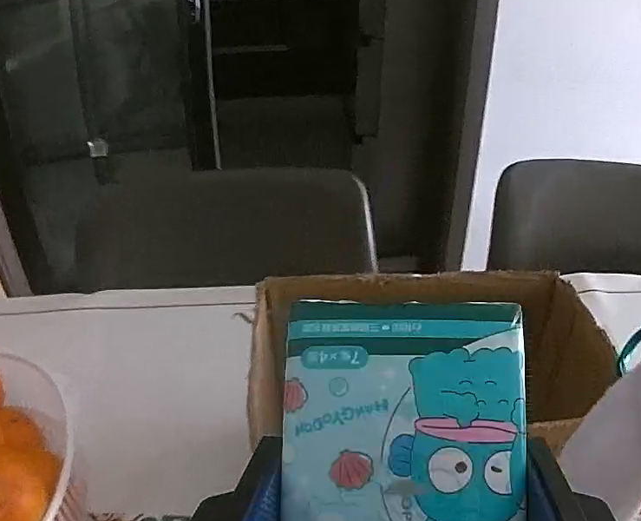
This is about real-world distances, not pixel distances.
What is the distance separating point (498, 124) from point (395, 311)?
1394 millimetres

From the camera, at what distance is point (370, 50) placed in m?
1.50

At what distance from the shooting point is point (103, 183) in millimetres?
1564

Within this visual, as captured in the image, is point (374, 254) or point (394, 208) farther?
point (394, 208)

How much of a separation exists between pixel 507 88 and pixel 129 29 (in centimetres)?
103.0

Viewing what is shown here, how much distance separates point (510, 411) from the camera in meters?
0.10

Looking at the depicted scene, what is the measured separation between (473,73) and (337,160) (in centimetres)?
129.1

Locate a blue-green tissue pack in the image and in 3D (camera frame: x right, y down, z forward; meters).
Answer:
[403, 463], at (0.016, 0.039, 0.098)

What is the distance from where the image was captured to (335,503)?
97 millimetres

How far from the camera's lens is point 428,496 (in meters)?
0.09

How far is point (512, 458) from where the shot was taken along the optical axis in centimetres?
9.6

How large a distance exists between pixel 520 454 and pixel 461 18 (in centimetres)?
145.2

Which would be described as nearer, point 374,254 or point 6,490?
point 6,490

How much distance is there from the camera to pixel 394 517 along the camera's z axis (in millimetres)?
94

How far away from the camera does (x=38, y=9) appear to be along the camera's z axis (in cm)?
124.1

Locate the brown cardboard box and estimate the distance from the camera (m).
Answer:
[572,350], 0.366 m

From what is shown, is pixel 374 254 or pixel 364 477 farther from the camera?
pixel 374 254

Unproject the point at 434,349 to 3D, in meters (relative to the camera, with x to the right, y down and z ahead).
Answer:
(0.023, 0.018, 0.106)

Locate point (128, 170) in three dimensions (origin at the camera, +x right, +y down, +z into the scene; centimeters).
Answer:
(-58.9, -27.9, 154.5)
